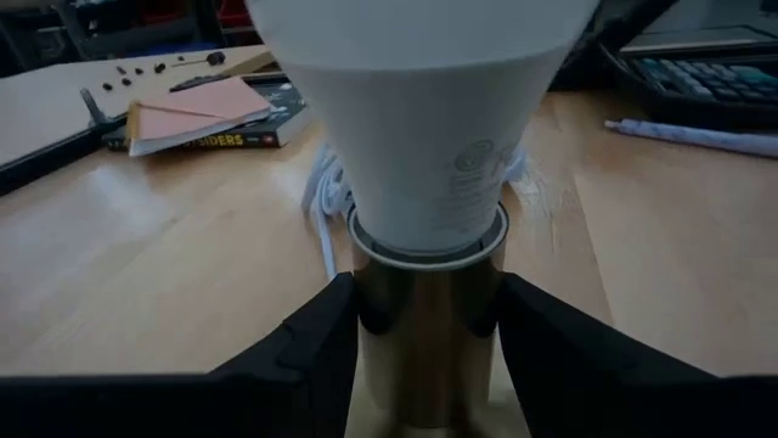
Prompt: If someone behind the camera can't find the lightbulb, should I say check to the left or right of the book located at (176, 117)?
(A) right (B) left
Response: A

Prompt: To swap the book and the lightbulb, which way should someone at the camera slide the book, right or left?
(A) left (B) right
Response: B

